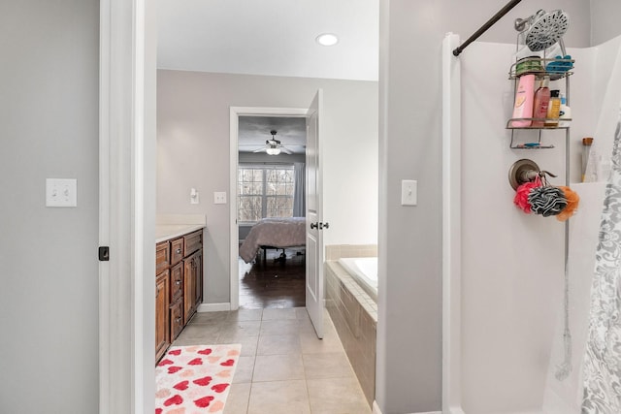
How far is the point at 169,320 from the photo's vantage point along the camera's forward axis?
2209 mm

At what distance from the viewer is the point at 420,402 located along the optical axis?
1379mm

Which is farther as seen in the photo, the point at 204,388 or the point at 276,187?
the point at 276,187

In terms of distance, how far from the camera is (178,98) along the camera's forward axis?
10.1 ft

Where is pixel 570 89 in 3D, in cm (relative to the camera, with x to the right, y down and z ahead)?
(120, -54, 133)

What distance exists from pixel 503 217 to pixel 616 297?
0.87m

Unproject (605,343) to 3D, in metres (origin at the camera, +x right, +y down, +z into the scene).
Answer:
(0.59, 0.27, 0.57)

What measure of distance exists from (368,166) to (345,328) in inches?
71.6

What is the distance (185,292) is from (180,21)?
2230 millimetres

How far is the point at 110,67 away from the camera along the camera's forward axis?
3.51ft

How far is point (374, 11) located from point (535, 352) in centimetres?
231

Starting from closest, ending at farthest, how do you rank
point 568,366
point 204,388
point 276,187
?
point 568,366, point 204,388, point 276,187

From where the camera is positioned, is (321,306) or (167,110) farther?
(167,110)

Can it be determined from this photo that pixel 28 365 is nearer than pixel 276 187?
Yes

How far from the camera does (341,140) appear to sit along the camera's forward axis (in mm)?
3270

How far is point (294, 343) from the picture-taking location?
2357 mm

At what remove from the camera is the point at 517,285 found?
136cm

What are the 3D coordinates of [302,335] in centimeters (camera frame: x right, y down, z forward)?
(-7, 111, 249)

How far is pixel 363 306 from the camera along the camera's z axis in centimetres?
184

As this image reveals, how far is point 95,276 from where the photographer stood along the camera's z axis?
3.72 ft

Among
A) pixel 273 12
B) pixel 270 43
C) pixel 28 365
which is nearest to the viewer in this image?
pixel 28 365

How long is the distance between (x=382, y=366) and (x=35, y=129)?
179 cm

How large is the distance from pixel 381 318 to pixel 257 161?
6.69m
